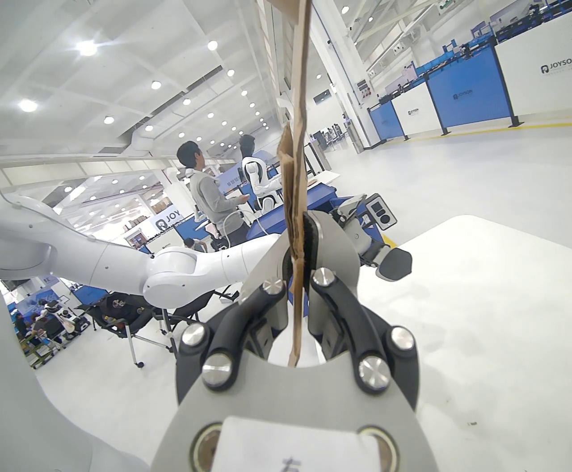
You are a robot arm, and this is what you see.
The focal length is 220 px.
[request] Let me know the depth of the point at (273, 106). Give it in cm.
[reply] 674.7 centimetres from the camera.
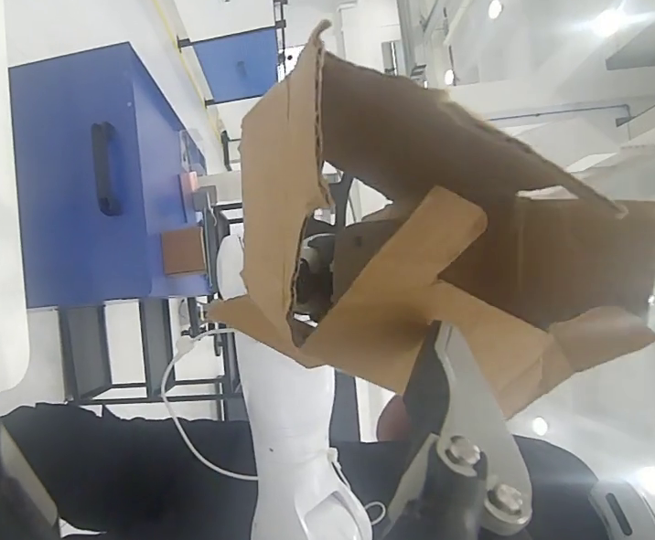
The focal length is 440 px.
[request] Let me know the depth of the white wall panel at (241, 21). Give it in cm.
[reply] 454.5 centimetres from the camera.
